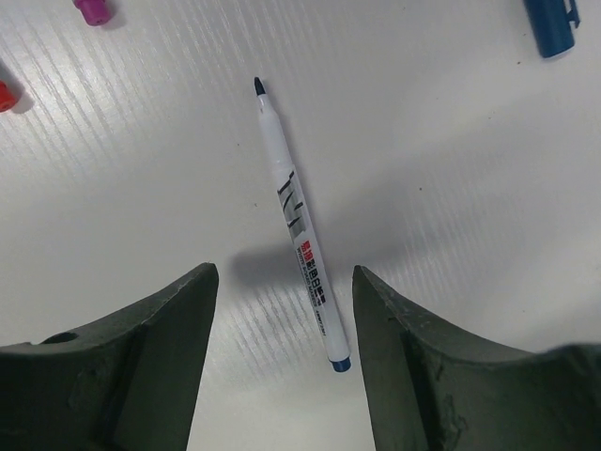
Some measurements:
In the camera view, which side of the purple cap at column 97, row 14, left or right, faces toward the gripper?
Right.
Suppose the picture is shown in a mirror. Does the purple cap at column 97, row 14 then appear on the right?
Yes.
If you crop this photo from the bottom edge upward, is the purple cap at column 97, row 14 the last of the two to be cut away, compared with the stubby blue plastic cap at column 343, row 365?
Yes.
